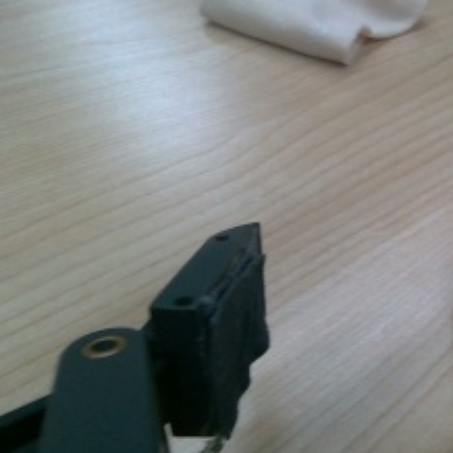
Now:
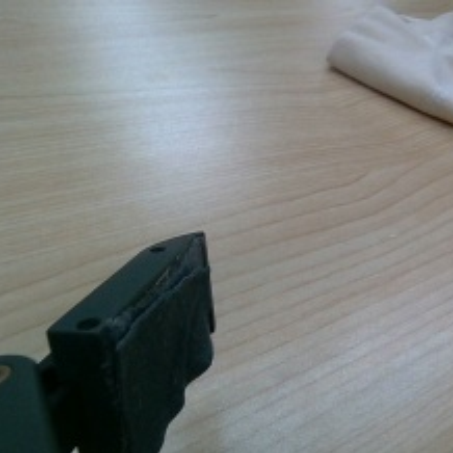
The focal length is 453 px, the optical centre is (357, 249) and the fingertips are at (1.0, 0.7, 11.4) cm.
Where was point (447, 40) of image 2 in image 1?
out of view
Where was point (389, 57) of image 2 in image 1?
[262, 1]
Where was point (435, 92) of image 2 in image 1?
[313, 31]
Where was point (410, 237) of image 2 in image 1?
[276, 197]
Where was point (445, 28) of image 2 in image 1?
out of view
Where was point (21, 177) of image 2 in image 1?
out of view
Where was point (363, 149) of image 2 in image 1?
[234, 108]
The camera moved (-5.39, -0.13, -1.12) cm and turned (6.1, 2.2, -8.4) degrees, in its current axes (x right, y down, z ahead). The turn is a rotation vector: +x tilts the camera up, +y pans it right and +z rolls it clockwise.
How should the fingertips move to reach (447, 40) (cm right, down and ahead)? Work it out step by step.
In image 1: out of view, so can't triangulate
Depth ≈ 26.3 cm
Right of the camera = (x - centre x) · depth / focal length = (447 - 357) · 26.3 / 453 = 5.2 cm
Down from the camera = (y - centre y) · depth / focal length = (40 - 249) · 26.3 / 453 = -12.1 cm
Offset = (right, down, depth) - fingertips = (5.2, -12.1, 26.3) - (1.0, 0.7, 11.4) = (4.2, -12.8, 14.9) cm
Would closing now pinch that exact spot? no
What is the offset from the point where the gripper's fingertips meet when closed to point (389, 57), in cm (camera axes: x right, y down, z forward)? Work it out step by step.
In image 1: (262, 1)
Lens distortion: small
With the camera's turn undone = (262, 1) rotated by (-6.1, -2.2, 8.4) degrees = (281, 47)
Parallax in x = 281 - 389 = -108 px
Pixels from centre = 281 - 357 = -76 px
Depth = (focal length · move right - pixels from centre · move ahead) / parallax = (453 · (-5.39) - (-76) · (-1.12)) / (-108) = (-2441.67 - 85.12) / (-108) = -2526.79 / (-108) = 23.4 cm
Right of the camera = (x - centre x) · depth / focal length = (389 - 357) · 23.4 / 453 = 1.7 cm
Down from the camera = (y - centre y) · depth / focal length = (57 - 249) · 23.4 / 453 = -9.9 cm
Offset = (right, down, depth) - fingertips = (1.7, -9.9, 23.4) - (1.0, 0.7, 11.4) = (0.7, -10.6, 12.0) cm
Would closing now pinch that exact spot? no
